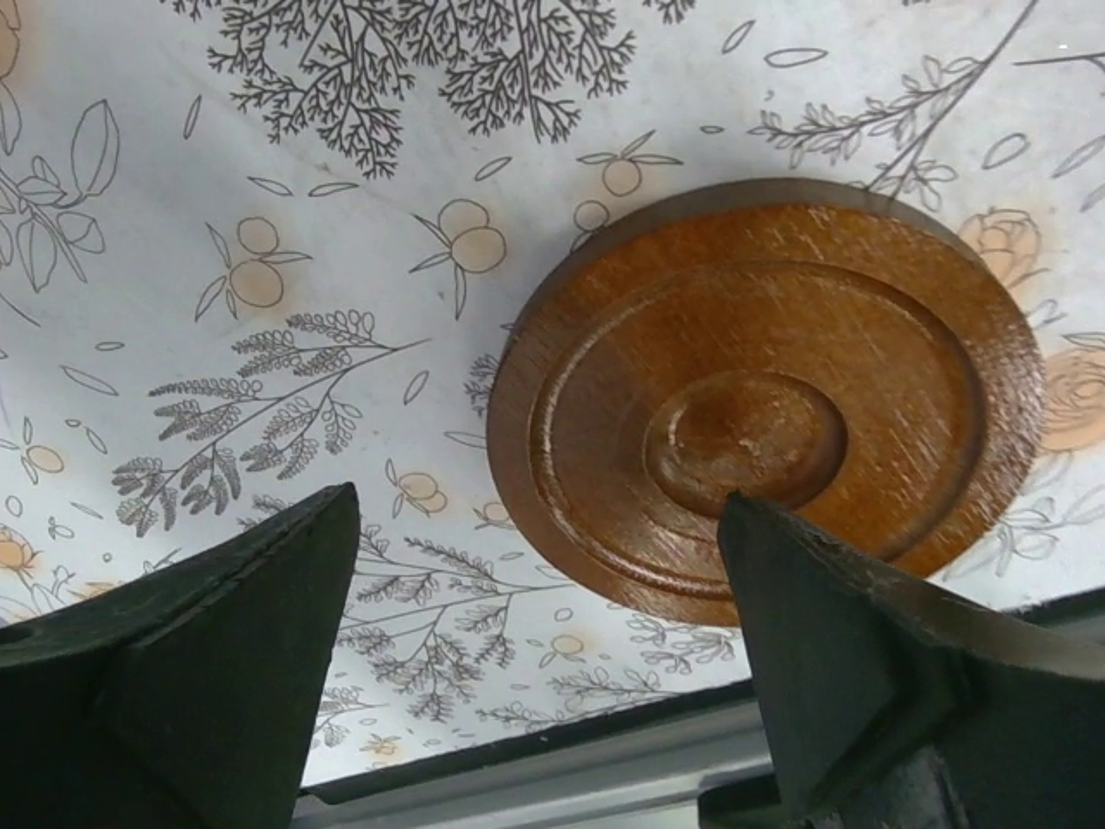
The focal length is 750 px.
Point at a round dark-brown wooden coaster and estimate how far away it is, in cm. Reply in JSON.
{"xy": [776, 346], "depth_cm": 13.7}
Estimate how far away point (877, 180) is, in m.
0.126
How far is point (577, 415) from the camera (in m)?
0.150
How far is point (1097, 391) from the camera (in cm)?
14.7
